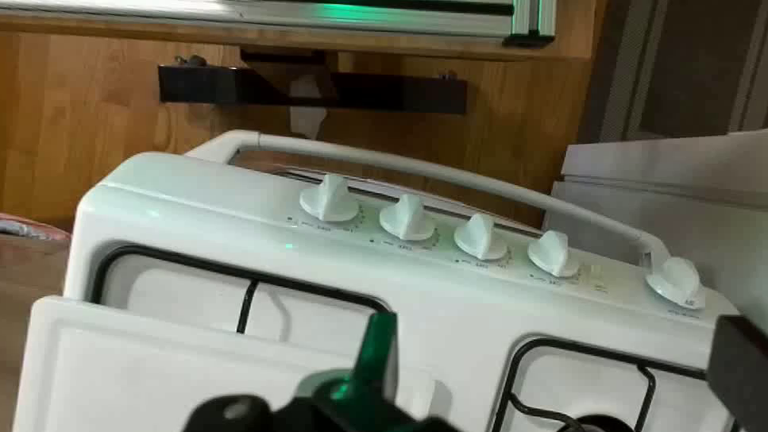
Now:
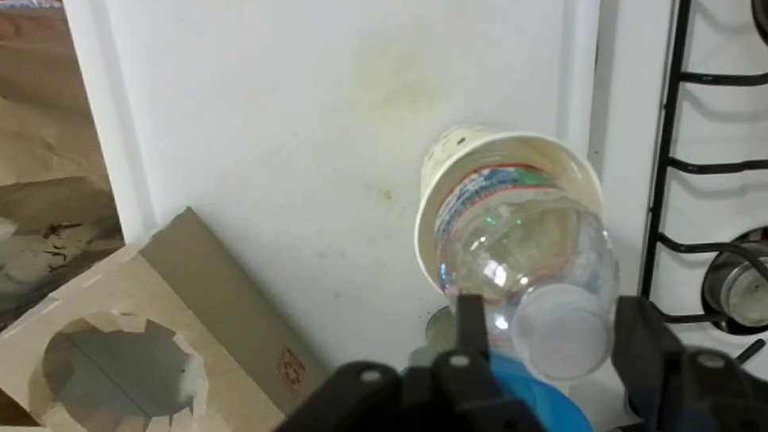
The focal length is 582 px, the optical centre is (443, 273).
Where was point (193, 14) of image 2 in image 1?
[110, 431]
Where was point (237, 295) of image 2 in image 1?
out of view
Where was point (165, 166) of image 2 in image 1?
out of view
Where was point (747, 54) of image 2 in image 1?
out of view
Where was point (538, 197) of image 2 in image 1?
out of view
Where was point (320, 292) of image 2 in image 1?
out of view
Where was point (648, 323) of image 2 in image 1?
on the gripper
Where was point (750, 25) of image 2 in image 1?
out of view
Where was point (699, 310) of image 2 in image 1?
out of view
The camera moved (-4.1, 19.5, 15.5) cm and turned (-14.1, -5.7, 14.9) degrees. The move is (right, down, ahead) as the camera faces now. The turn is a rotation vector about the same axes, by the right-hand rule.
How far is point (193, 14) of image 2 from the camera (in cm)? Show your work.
Same point in image 1: (110, 431)
Lens distortion: small
Without the rotation = (110, 431) rotated by (14.1, 5.7, -14.9) degrees = (225, 347)
Parallax in y = 347 - 14 = 333 px
Pixels from centre = 347 - 273 = 74 px
Depth = (focal length · move down - pixels from centre · move ahead) / parallax = (582 · 19.5 - 74 · 15.5) / 333 = (11349 - 1147) / 333 = 10202 / 333 = 30.6 cm
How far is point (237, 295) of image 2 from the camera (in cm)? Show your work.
Same point in image 1: out of view, so can't triangulate
Estimated depth ≈ 34.0 cm
